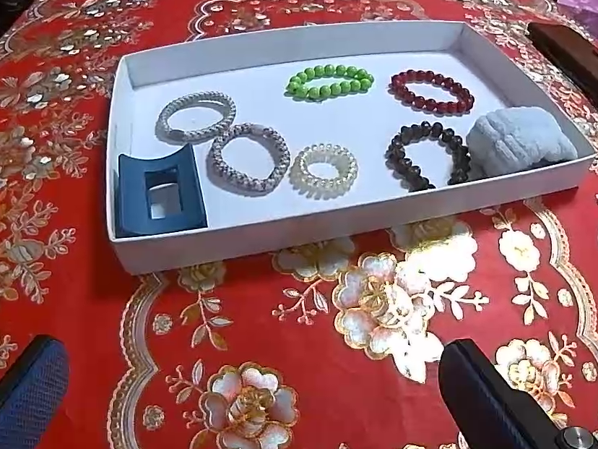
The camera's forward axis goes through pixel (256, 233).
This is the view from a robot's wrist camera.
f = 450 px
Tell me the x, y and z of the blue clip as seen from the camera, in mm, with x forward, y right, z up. (264, -68, 27)
